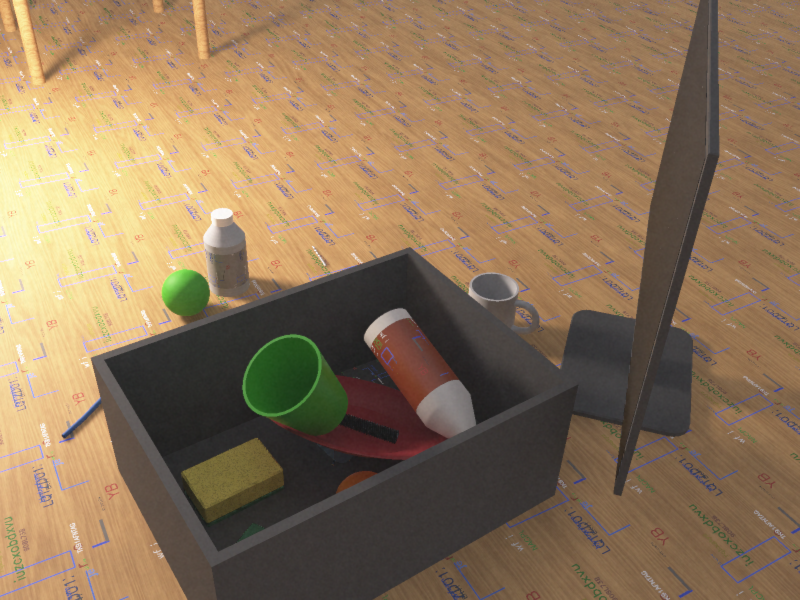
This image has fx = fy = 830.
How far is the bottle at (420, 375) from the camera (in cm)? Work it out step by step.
Actual size ≈ 5.7 cm
Edge pixels: (400, 390), (443, 359)
Size in the image = √((443 − 400)² + (390 − 359)²) = 53 px
Depth = focal length × actual size / size in the image = 830 × 5.7 / 53 = 89.3 cm
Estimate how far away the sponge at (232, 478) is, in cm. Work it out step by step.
Actual size ≈ 6.6 cm
Edge pixels: (220, 454), (247, 507)
Size in the image = √((247 − 220)² + (507 − 454)²) = 59 px
Depth = focal length × actual size / size in the image = 830 × 6.6 / 59 = 92.8 cm
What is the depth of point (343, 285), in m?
0.991
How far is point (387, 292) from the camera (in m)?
1.042
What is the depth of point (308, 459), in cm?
97.1
